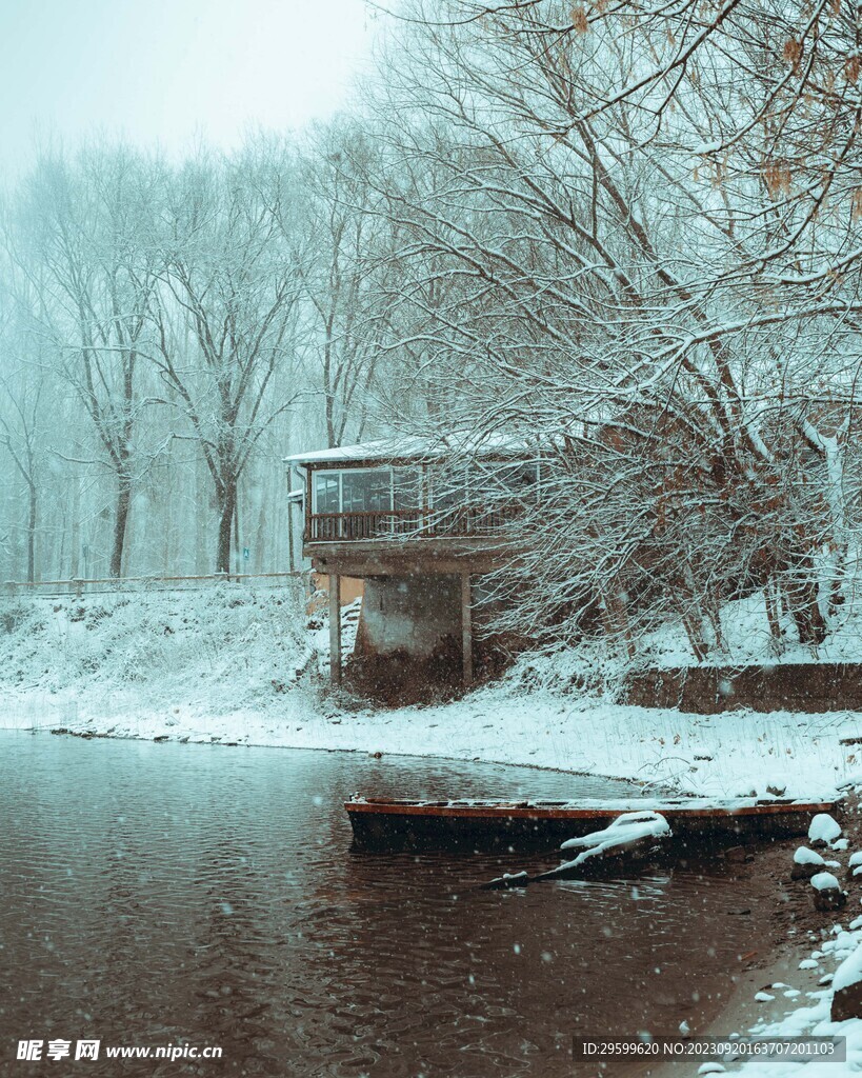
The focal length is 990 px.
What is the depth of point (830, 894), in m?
8.023
